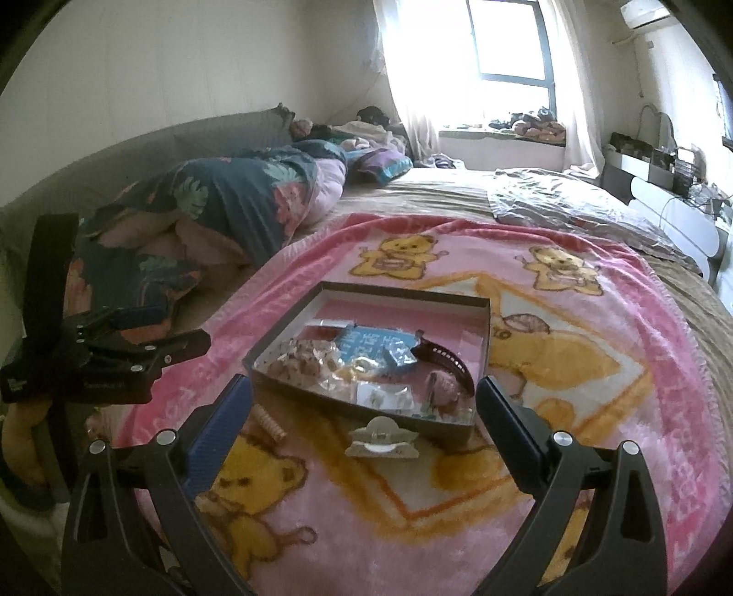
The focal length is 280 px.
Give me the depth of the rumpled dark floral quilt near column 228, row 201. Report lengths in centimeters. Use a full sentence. The camera sees the rumpled dark floral quilt near column 228, row 201 at a depth of 53.4 cm.
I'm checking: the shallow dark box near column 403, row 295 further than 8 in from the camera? yes
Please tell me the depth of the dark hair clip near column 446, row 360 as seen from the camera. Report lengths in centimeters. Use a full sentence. The dark hair clip near column 446, row 360 lies at roughly 32.6 cm from the camera.
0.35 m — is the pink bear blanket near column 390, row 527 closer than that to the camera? yes
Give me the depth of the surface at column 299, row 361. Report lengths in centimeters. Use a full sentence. The surface at column 299, row 361 lies at roughly 35.7 cm from the camera.
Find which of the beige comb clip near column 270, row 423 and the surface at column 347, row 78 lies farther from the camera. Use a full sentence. Given the beige comb clip near column 270, row 423 and the surface at column 347, row 78, the farther one from the lens is the surface at column 347, row 78.
